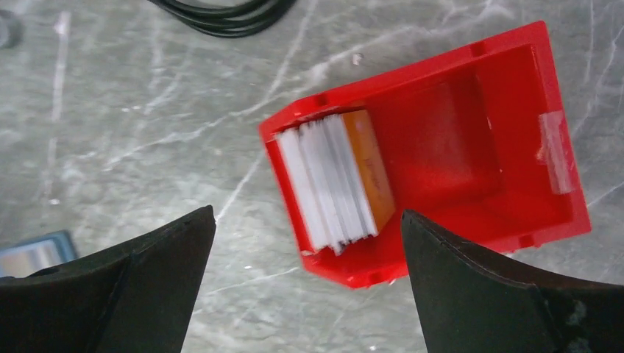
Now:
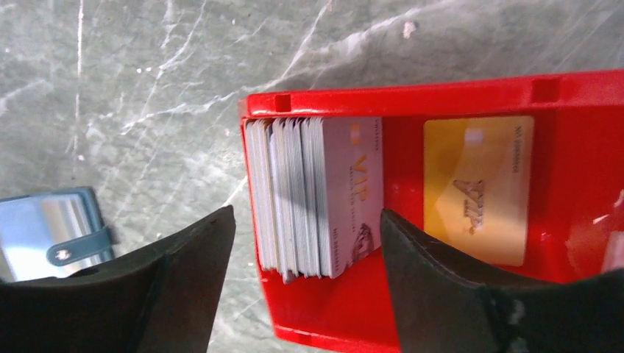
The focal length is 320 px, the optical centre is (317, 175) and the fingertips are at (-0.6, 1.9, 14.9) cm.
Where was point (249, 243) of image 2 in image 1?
[246, 248]
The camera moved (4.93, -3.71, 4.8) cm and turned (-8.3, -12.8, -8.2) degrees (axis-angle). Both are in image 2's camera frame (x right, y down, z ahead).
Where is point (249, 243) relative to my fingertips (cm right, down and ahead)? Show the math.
Same point in image 1: (246, 248)
Lens distortion: small
With the camera's turn undone = (246, 248) rotated by (8.3, 12.8, 8.2) degrees = (313, 194)
Parallax in x = 313 − 249 = 64 px
Pixels from centre = 313 − 317 = -4 px
Depth = (focal length × move right − pixels from centre × move ahead) ÷ parallax = (320 × 4.93 − (-4) × 4.8) ÷ 64 = (1577.6 − (-19.2)) ÷ 64 = 1596.8 ÷ 64 = 24.9 cm
Right of the camera = (x − centre x) × depth ÷ focal length = (249 − 317) × 24.9 ÷ 320 = -5.3 cm
Down from the camera = (y − centre y) × depth ÷ focal length = (243 − 175) × 24.9 ÷ 320 = 5.3 cm
From the fingertips = (right, down, depth) − fingertips = (-5.3, 5.3, 24.9) − (-0.6, 1.9, 14.9) = (-4.7, 3.4, 10.0) cm
Between the fingers? no
